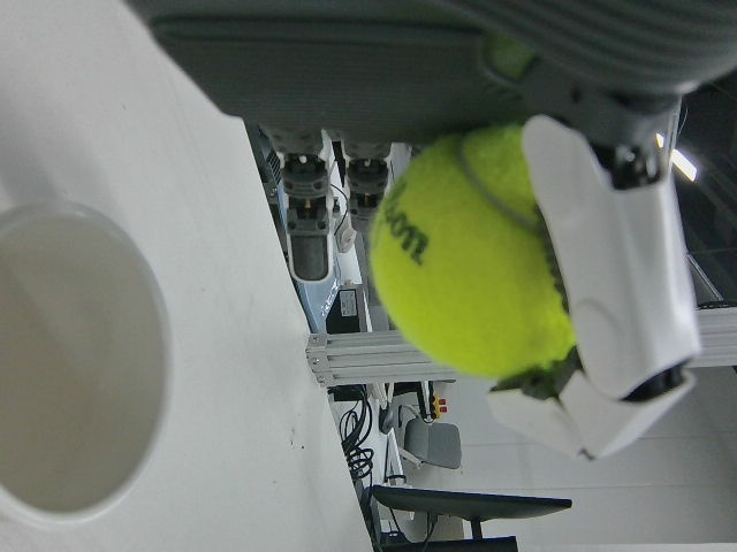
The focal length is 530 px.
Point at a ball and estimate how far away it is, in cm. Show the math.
Pixel: (464, 281)
Opposite edges: (431, 146), (492, 376)
Size in the image = sqrt((492 - 431)**2 + (376 - 146)**2) = 238 px
Actual size ~ 5.0 cm
Depth = focal length * actual size / size in the image = 530 * 5.0 / 238 = 11.1 cm
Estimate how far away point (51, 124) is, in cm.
27.5
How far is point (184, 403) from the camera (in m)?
0.377
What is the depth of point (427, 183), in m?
0.106
